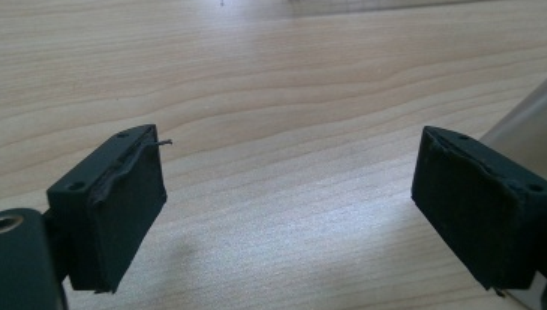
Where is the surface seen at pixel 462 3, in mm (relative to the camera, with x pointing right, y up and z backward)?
(143, 115, -245)

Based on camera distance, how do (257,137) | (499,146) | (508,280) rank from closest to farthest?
(508,280), (499,146), (257,137)

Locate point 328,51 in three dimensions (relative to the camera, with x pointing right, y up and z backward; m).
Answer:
(0.034, 0.064, -0.199)

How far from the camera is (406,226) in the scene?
14.1 centimetres

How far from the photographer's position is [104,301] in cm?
11.4

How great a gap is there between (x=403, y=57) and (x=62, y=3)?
0.22 meters

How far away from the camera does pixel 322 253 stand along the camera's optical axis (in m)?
0.13

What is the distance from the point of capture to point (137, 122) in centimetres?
15.7

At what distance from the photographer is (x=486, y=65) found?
8.15 inches

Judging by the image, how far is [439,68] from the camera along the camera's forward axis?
0.660ft

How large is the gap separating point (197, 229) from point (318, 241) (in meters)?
0.05

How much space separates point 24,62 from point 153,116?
3.19 inches

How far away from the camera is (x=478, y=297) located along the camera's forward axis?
12.8cm

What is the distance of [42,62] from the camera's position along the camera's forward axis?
0.562 feet

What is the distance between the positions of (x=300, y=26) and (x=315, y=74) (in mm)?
44

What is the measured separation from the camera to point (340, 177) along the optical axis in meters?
0.15

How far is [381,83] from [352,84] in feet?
0.06

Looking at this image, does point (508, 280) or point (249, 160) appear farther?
point (249, 160)

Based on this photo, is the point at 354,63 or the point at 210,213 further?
the point at 354,63

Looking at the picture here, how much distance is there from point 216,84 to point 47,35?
10.5cm

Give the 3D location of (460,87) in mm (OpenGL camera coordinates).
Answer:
(111, 40, -193)

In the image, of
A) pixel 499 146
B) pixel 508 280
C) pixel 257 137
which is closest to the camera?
pixel 508 280

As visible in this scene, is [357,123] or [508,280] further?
[357,123]
